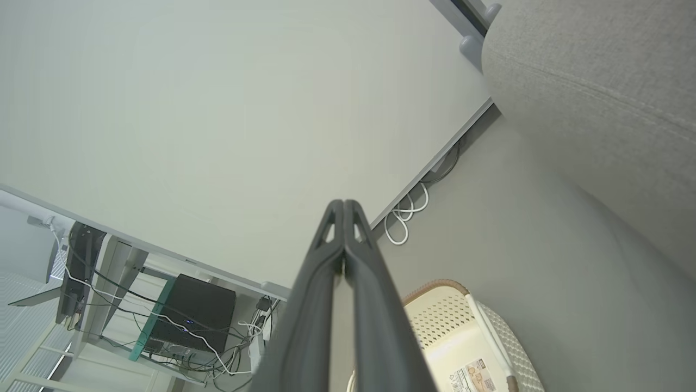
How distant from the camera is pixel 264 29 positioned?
54.0cm

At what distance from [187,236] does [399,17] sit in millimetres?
829

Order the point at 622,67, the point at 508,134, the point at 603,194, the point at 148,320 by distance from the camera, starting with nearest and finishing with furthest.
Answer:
the point at 622,67 < the point at 603,194 < the point at 508,134 < the point at 148,320

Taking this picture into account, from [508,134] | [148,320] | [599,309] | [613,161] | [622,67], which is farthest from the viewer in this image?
[148,320]

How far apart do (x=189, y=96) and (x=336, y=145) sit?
0.358 meters

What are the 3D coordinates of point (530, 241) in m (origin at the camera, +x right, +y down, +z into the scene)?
(0.365, 0.093, 0.515)

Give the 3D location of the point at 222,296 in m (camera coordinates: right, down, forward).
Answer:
(-0.944, 0.789, 2.004)

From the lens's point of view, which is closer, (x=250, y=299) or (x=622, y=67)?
(x=622, y=67)

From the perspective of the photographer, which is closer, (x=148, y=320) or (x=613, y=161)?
(x=613, y=161)

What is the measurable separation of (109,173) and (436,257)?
0.879 metres

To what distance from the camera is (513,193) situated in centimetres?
59.2

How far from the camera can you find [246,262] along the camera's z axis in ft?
2.940

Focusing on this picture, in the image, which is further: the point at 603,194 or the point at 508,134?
the point at 508,134

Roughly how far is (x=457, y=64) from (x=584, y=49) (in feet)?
1.512

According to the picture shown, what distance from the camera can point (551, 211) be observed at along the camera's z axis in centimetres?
50.7

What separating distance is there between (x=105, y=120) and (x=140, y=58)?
18.3 cm

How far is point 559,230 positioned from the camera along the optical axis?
1.572 ft

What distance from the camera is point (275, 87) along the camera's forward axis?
1.984ft

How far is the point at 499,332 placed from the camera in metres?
0.378

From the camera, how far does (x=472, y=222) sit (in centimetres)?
64.6

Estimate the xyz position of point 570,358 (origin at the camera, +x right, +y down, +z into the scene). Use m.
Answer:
(0.343, 0.251, 0.382)

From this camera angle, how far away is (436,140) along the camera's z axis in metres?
0.726

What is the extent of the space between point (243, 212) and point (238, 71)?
39.1cm
